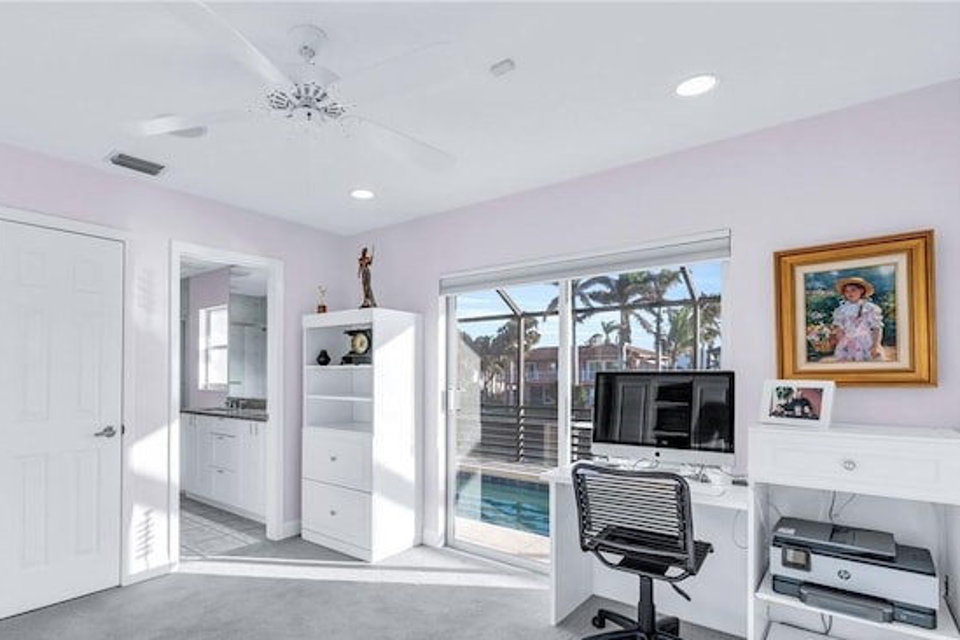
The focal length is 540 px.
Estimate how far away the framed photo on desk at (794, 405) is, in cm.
223.4
